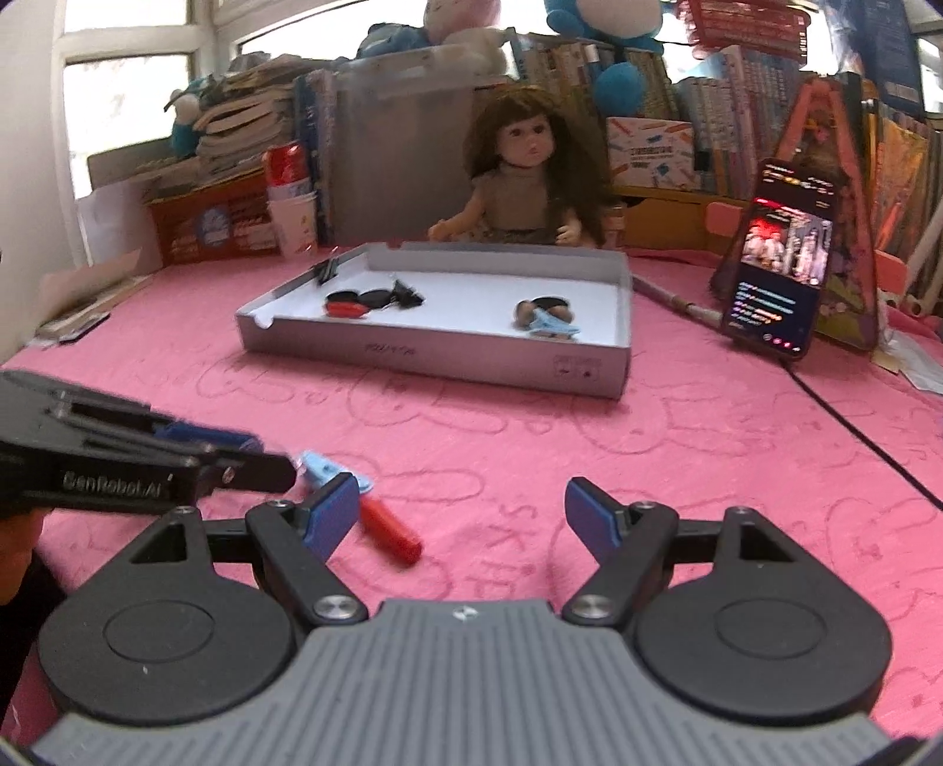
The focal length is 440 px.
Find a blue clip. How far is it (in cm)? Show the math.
Location: (545, 323)
Edge pixels: (533, 320), (575, 333)
Size in the image = √((575 - 533)² + (333 - 320)²) = 44 px
True size ≈ 3.4 cm
Distance = focal length × true size / size in the image = 440 × 3.4 / 44 = 34.0 cm
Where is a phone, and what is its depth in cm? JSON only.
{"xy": [784, 240], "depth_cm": 27.9}
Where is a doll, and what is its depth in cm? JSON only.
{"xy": [541, 190], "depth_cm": 48.6}
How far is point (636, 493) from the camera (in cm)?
19.2
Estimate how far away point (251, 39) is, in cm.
72.6
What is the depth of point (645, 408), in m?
0.250
